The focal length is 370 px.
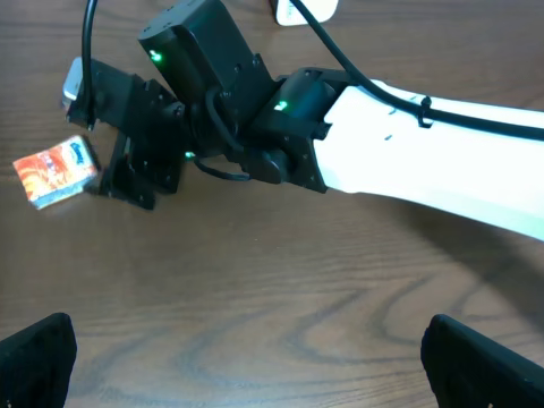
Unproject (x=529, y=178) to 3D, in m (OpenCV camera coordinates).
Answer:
(0.140, -0.014, 0.209)

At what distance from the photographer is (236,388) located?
14.21 inches

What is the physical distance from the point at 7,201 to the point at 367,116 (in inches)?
14.70

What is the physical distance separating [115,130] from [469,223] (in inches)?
17.67

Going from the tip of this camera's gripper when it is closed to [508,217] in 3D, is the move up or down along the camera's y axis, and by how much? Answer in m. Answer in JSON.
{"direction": "up", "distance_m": 0.026}

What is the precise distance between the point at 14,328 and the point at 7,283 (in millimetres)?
45

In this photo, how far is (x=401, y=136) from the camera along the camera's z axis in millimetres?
243

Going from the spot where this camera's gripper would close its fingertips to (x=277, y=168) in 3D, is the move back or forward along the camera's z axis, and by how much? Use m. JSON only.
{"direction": "forward", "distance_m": 0.179}

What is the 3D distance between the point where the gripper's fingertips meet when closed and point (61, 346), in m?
0.05

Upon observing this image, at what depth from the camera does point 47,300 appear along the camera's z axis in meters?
0.35

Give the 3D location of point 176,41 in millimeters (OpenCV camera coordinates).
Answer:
(-66, -111, 247)

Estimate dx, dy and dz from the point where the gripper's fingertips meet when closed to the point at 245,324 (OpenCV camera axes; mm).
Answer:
(-21, 92, 287)

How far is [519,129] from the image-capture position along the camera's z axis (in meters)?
0.22

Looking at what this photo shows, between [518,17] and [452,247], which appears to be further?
[518,17]

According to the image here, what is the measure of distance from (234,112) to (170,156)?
10.2 cm

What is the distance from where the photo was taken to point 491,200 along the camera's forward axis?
0.718 feet

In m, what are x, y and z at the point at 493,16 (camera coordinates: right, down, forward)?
(0.351, -0.299, 0.606)

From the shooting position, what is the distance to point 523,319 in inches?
17.49

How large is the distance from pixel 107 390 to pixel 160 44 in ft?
1.02

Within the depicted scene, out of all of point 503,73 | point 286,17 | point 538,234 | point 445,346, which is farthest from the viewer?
point 503,73

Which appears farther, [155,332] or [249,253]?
[249,253]

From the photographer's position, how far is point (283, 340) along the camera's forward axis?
385 mm

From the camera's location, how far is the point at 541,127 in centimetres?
22.1

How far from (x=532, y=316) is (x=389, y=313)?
0.580 feet

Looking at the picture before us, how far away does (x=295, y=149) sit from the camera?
0.27 metres

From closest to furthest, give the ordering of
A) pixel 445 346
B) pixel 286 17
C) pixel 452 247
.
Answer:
1. pixel 445 346
2. pixel 452 247
3. pixel 286 17

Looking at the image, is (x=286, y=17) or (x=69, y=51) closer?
(x=69, y=51)
